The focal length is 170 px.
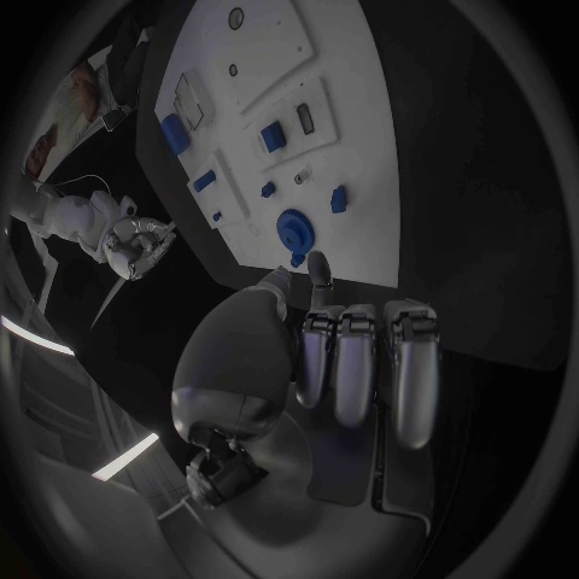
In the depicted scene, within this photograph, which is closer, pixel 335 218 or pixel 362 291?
pixel 335 218

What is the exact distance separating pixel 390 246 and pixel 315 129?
0.135m

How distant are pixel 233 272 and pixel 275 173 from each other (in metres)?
0.386

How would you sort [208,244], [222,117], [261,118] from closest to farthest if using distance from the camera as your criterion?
[261,118]
[222,117]
[208,244]

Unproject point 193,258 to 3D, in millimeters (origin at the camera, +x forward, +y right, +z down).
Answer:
(1448, -967, -252)

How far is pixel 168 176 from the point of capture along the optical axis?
0.371 metres

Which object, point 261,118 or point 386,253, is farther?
point 386,253

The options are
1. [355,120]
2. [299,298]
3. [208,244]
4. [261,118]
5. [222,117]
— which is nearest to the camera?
[355,120]

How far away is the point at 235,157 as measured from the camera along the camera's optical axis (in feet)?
0.696

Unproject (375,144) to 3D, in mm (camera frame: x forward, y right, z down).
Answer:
(117, 77, -108)

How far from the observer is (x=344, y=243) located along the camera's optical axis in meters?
0.217

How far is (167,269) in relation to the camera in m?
1.220

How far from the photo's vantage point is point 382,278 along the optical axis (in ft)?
0.697

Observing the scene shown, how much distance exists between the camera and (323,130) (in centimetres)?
12.7

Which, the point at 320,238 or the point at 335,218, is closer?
the point at 335,218

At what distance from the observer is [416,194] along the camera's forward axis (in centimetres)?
12.7

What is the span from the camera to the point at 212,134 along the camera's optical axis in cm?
19.8

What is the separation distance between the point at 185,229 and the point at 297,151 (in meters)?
0.594

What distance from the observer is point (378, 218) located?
0.165 meters

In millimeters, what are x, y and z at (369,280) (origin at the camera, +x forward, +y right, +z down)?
(231, 116, -12)

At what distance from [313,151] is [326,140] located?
0.026m

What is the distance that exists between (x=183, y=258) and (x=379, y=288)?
1.679 m

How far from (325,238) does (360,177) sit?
94mm
